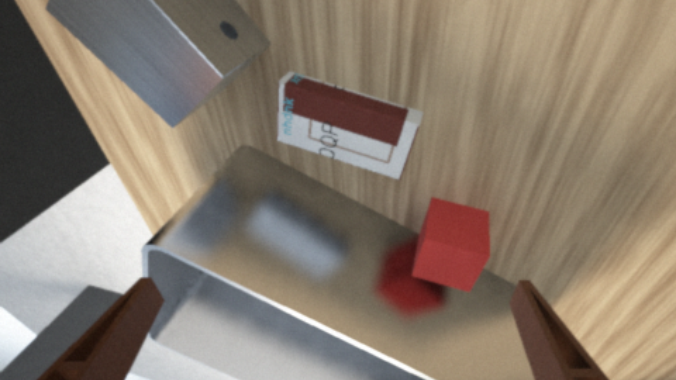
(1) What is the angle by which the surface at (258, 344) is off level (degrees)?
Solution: 90°
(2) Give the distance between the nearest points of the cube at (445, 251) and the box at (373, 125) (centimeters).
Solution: 2.7 cm
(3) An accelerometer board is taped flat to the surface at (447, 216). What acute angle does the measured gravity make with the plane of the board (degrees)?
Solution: 0°
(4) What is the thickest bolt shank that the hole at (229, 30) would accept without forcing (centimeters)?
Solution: 0.9 cm
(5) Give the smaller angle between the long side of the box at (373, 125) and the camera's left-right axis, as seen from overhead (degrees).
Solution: 8°
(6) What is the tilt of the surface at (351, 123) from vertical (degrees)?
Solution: 90°
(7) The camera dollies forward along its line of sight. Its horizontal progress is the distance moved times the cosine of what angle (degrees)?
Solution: 46°
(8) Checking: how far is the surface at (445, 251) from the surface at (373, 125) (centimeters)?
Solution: 7.4 cm
